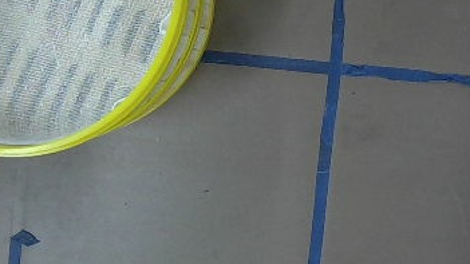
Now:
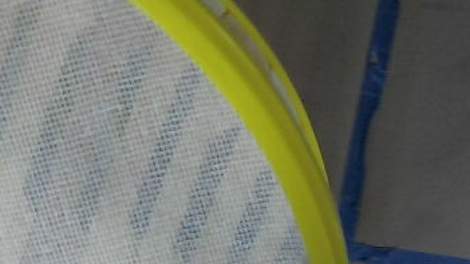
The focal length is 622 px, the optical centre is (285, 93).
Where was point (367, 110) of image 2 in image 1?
out of view
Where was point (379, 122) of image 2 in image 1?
out of view
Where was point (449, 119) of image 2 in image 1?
out of view
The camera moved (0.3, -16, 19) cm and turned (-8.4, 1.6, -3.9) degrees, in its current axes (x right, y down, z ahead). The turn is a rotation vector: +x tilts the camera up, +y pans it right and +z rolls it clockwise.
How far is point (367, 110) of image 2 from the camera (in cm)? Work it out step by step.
Same point in image 1: out of view, so can't triangulate
Estimated depth ≈ 27.6 cm
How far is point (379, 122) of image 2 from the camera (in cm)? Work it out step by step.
Same point in image 1: out of view, so can't triangulate
Estimated depth ≈ 27.7 cm
